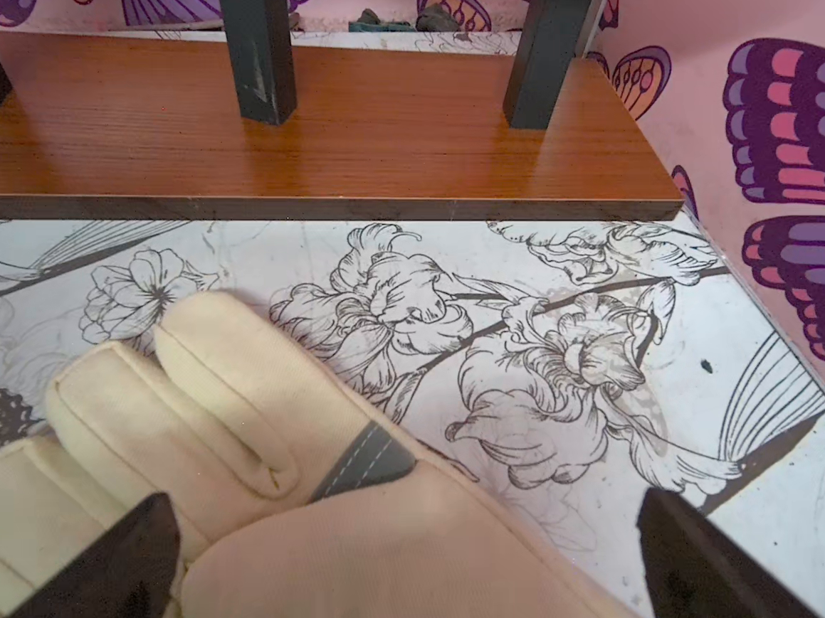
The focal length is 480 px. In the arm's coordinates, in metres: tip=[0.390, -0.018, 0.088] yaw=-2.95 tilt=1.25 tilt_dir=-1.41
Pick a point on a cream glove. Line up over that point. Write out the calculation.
Cream glove: pixel (368, 567)
Going straight down, the gripper lands at: (392, 593)
Offset right in the picture ≈ -0.007 m
Offset up in the picture ≈ 0.005 m
Picture right, in the arm's axes = (cos(yaw), sin(yaw)) = (cos(-2.95), sin(-2.95)) = (-0.982, -0.190)
Picture up, in the arm's axes = (-sin(yaw), cos(yaw)) = (0.190, -0.982)
Move = offset right × picture right + offset up × picture up = -0.007 × (-0.982, -0.190) + 0.005 × (0.190, -0.982) = (0.008, -0.004) m
New position = tip + move = (0.390, -0.018) + (0.008, -0.004) = (0.398, -0.022) m
Distance to move = √(0.008² + (-0.004)²) = 0.009 m
Lined up before the move (within 0.02 m)? 0.009 < 0.02, so yes
